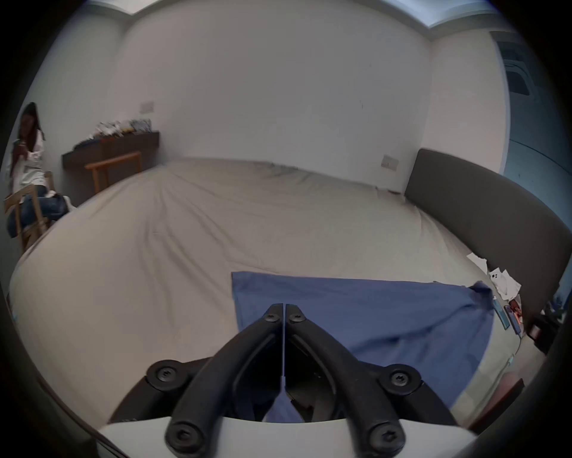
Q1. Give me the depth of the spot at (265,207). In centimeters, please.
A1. 53.5cm.

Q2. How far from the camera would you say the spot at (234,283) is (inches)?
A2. 10.4in.

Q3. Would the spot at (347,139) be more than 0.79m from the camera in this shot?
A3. Yes.

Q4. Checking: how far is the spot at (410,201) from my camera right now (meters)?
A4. 1.197m.

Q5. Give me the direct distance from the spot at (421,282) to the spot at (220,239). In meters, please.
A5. 0.510m.

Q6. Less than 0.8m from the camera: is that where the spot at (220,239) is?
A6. Yes.

